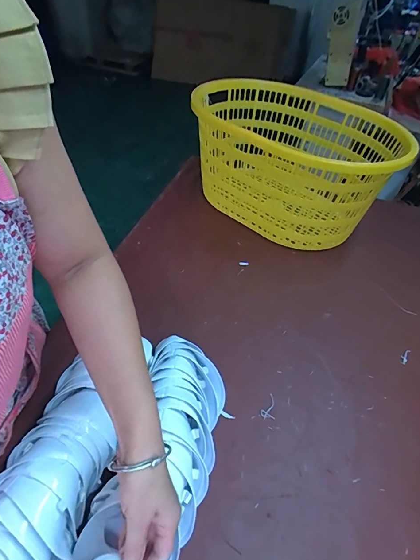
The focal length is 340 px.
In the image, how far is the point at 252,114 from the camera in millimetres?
1160

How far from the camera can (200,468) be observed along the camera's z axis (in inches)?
18.56

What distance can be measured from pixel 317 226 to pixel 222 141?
0.338 meters

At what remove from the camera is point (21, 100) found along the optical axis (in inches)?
8.68

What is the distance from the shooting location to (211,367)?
0.594 meters

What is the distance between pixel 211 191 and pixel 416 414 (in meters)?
0.782

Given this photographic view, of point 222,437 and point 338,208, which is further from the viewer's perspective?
point 338,208

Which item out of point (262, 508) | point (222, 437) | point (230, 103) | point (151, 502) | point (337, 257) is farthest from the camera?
point (230, 103)

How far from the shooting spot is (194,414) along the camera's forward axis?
494 millimetres

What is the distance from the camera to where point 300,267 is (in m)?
0.923

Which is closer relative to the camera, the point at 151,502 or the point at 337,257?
the point at 151,502

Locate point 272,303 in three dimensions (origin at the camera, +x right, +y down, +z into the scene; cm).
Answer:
(15.3, 5.8, 82.2)

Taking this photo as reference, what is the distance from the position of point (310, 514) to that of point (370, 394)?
0.254m

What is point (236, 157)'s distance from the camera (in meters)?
0.898

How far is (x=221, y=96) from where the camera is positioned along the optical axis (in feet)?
3.683

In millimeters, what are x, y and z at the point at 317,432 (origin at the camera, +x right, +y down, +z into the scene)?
(191, 271, 593)

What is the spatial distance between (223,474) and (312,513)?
0.142m

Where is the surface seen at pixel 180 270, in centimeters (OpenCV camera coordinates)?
(-7.6, -2.4, 87.3)

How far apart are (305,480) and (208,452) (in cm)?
17.9

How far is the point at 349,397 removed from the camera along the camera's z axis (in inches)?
25.23

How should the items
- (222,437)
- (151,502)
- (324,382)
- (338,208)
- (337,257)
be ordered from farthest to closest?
(337,257)
(338,208)
(324,382)
(222,437)
(151,502)

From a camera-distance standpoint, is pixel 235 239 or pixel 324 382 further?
pixel 235 239

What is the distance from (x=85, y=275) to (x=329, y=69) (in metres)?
2.005
